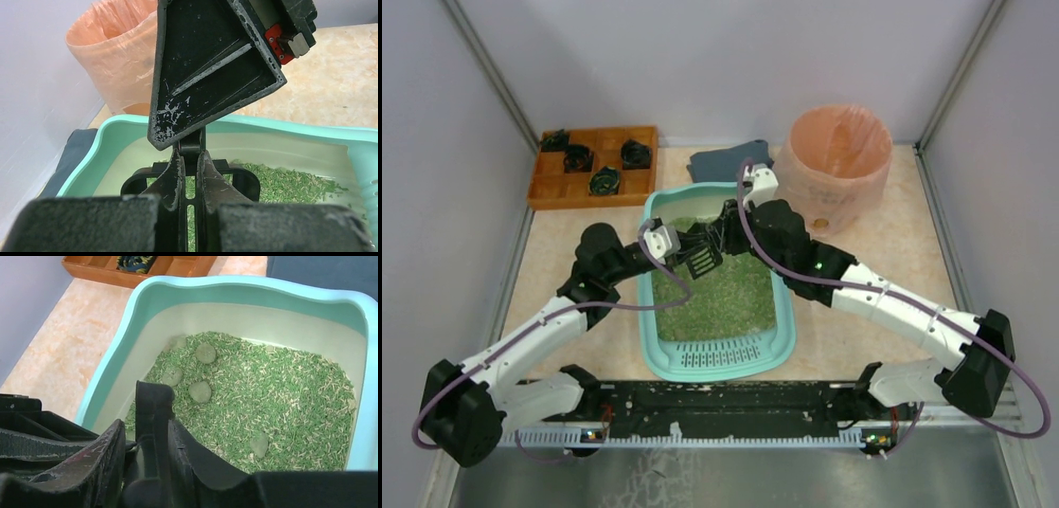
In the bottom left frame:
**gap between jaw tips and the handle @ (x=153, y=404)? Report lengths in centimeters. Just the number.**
3

